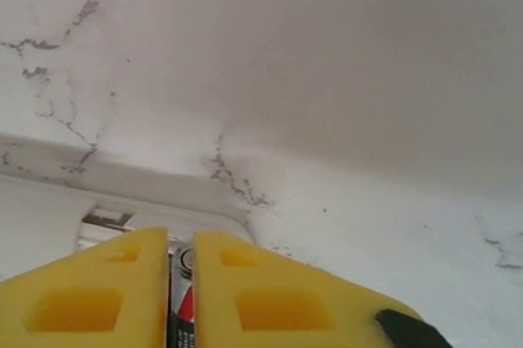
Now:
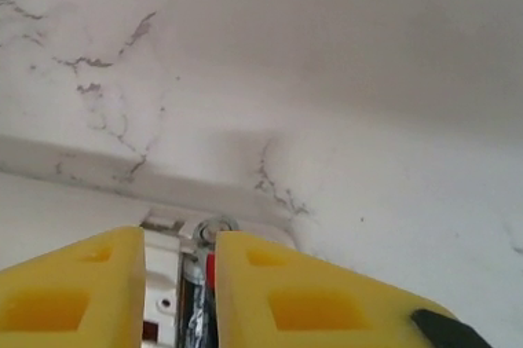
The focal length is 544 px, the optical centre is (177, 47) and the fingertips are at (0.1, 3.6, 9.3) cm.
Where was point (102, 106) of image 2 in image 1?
[49, 91]
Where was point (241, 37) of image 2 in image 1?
[194, 15]
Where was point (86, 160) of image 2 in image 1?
[33, 149]
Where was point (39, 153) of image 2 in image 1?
out of view
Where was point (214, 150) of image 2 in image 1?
[167, 138]
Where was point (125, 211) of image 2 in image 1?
[77, 204]
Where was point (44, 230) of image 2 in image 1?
out of view
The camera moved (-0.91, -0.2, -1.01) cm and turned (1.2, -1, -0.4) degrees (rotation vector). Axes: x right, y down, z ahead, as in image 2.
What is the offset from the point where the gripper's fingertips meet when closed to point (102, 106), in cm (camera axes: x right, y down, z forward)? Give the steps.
Match in image 1: (49, 91)
Lens distortion: small
Without the rotation = (49, 91) rotated by (-1.2, 1, 0.4) degrees = (58, 101)
Shift in x = 58 - 102 = -44 px
Pixels from centre = 58 - 177 = -119 px
Depth = (focal length * move right - pixels from centre * move ahead) / shift = (544 * (-0.91) - (-119) * (-1.01)) / (-44) = (-495.04 - 120.19) / (-44) = -615.23 / (-44) = 14.0 cm
Right of the camera = (x - centre x) * depth / focal length = (102 - 177) * 14.0 / 544 = -1.9 cm
Down from the camera = (y - centre y) * depth / focal length = (106 - 47) * 14.0 / 544 = 1.5 cm
From the fingertips = (right, down, depth) - fingertips = (-1.9, 1.5, 14.0) - (0.1, 3.6, 9.3) = (-2.0, -2.1, 4.7) cm
Would the fingertips close on that exact spot? no
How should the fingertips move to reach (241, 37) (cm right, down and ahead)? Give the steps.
Match in image 1: (194, 15)
Lens distortion: small
Without the rotation = (194, 15) rotated by (-1.2, 1, 0.4) degrees = (204, 27)
Shift in x = 204 - 241 = -37 px
Pixels from centre = 204 - 177 = 27 px
Depth = (focal length * move right - pixels from centre * move ahead) / shift = (544 * (-0.91) - 27 * (-1.01)) / (-37) = (-495.04 - (-27.27)) / (-37) = -467.77 / (-37) = 12.6 cm
Right of the camera = (x - centre x) * depth / focal length = (241 - 177) * 12.6 / 544 = 1.5 cm
Down from the camera = (y - centre y) * depth / focal length = (37 - 47) * 12.6 / 544 = -0.2 cm
From the fingertips = (right, down, depth) - fingertips = (1.5, -0.2, 12.6) - (0.1, 3.6, 9.3) = (1.4, -3.8, 3.3) cm
Would the fingertips close on that exact spot? no
